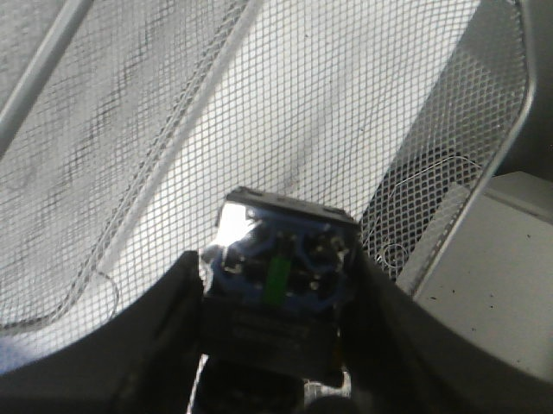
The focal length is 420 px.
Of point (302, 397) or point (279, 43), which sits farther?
point (279, 43)

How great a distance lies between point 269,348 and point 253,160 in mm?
186

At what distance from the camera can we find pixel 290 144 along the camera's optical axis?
281mm

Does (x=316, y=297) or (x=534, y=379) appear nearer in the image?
(x=534, y=379)

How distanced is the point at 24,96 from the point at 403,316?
0.117 metres

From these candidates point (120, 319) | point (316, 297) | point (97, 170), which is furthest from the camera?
point (97, 170)

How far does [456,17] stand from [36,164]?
28.8 centimetres

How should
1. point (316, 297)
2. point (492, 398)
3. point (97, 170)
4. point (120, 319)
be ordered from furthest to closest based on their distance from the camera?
point (97, 170)
point (316, 297)
point (120, 319)
point (492, 398)

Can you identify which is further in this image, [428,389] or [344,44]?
[344,44]

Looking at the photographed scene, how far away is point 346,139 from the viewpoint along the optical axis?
11.11 inches

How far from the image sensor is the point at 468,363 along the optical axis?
7.1cm

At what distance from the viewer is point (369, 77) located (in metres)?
0.281

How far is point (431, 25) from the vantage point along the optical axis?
28.1 centimetres

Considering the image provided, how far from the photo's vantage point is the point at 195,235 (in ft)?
0.927

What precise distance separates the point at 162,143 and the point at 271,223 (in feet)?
0.640

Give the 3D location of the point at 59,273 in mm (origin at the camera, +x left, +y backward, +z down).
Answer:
(143, -281, 57)

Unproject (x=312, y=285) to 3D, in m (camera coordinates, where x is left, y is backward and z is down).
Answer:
(-0.009, -0.103, 0.024)

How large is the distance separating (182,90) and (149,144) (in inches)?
1.63

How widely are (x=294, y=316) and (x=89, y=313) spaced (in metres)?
0.227

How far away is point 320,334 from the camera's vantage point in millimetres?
103

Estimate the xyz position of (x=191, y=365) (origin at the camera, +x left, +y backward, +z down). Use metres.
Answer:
(0.021, -0.104, 0.043)

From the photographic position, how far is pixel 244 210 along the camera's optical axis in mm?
103

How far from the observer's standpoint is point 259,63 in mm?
279
